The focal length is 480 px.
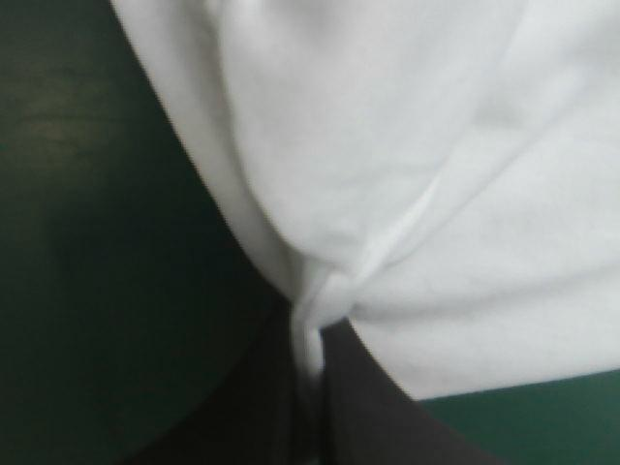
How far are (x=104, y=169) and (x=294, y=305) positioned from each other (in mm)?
51

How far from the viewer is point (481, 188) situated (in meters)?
0.118

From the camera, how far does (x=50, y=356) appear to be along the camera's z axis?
0.391ft

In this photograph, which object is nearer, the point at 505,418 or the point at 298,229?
the point at 298,229

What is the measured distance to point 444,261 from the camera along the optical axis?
121mm

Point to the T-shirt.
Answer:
(387, 174)

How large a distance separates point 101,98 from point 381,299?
79 millimetres

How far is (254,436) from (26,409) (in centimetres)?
9.3

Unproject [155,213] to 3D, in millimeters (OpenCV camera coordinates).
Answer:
(-34, 1, 107)

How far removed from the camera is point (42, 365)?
0.120 metres

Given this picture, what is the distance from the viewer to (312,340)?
0.331ft

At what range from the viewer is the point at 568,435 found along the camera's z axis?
0.148 m

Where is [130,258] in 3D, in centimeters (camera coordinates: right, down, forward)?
(-4.0, 1.1, 10.9)

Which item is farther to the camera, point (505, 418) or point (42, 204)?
point (505, 418)

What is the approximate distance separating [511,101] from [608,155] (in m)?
0.030

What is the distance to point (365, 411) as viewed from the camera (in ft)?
0.234

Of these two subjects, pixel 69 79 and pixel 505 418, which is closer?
pixel 69 79

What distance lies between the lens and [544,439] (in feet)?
0.485
